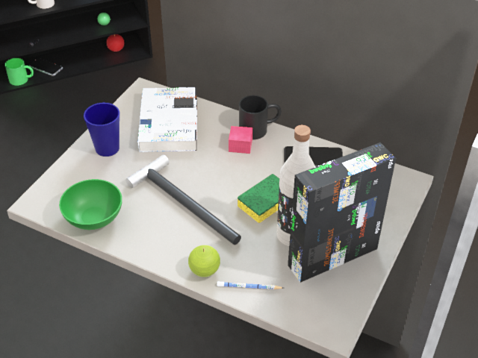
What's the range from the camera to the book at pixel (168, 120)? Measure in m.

1.87 m

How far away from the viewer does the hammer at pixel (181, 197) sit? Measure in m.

1.70 m

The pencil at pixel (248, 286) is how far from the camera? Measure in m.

1.55 m

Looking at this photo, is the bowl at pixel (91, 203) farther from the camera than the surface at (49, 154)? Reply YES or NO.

NO

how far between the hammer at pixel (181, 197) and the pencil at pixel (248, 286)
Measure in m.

0.28 m

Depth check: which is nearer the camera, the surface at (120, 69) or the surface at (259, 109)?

The surface at (259, 109)

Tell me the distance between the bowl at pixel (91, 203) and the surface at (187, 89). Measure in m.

0.43 m

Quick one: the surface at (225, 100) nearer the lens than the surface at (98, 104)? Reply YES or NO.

NO

